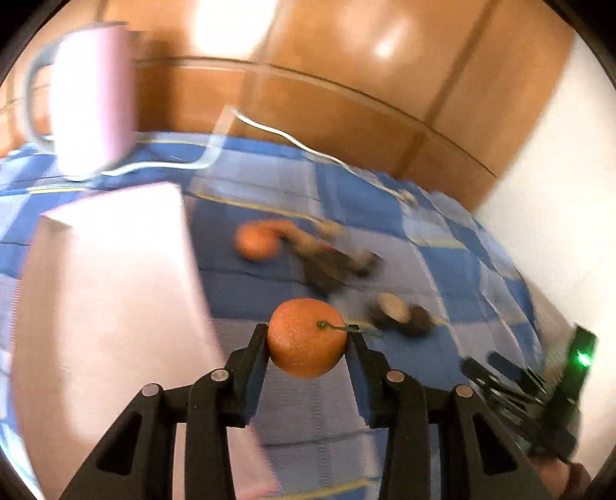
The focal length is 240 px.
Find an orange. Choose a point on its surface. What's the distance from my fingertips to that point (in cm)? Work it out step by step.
Where the fingertips would meet: pixel (305, 329), depth ~ 13.1 cm
Orange: pixel (304, 349), depth ~ 9.4 cm
Forward = object depth - fingertip depth = 9.4 - 13.1 = -3.7 cm
Right of the fingertips ~ 0.0 cm
Down from the fingertips ~ -0.1 cm
Straight-line distance = sqrt(forward**2 + right**2 + down**2) = sqrt((-3.7)**2 + 0.0**2 + (-0.1)**2) = 3.7 cm
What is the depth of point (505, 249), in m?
0.55
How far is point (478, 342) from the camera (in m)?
0.28
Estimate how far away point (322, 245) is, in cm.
26.5
